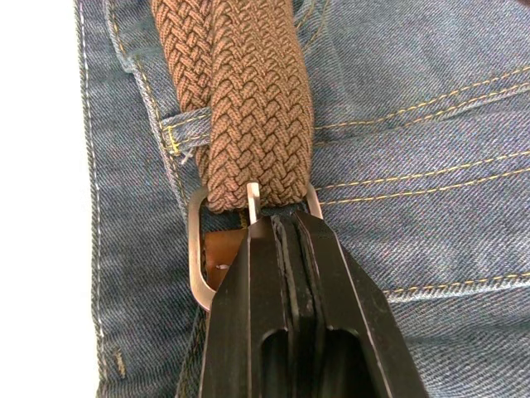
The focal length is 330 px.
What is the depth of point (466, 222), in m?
0.11
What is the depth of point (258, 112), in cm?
9.5
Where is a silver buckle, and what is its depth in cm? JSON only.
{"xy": [203, 293], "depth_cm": 8.9}
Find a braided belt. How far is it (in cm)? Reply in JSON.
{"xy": [233, 51], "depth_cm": 10.2}
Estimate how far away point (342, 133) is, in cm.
12.5
